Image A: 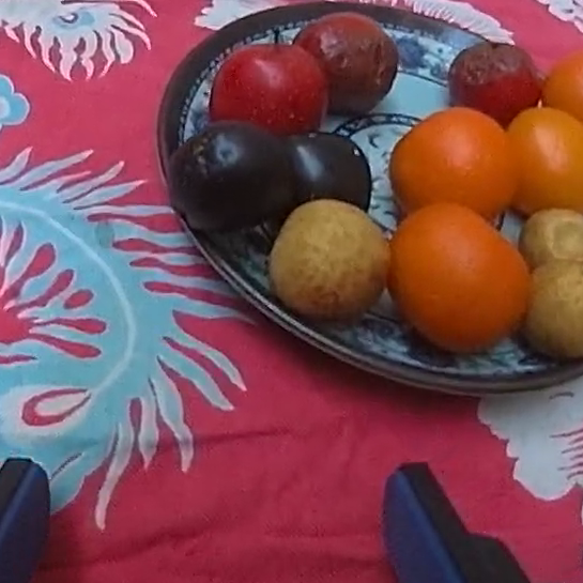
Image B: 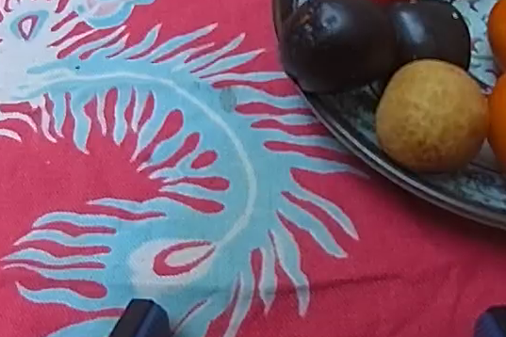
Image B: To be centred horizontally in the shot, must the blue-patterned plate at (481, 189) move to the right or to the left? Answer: Left.
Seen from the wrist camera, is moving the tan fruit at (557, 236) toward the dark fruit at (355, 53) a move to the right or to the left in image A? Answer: Left.
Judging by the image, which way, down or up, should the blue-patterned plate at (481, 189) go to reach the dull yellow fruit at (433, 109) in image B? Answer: Up.
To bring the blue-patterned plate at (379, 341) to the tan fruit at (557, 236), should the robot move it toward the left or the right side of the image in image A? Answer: Right.
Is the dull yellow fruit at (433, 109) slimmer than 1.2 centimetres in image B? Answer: No.
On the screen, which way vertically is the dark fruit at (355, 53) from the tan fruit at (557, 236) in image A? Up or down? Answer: Up.
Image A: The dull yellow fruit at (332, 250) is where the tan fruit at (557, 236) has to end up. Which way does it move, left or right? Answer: Left.
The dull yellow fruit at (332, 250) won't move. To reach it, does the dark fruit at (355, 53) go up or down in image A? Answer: Down.
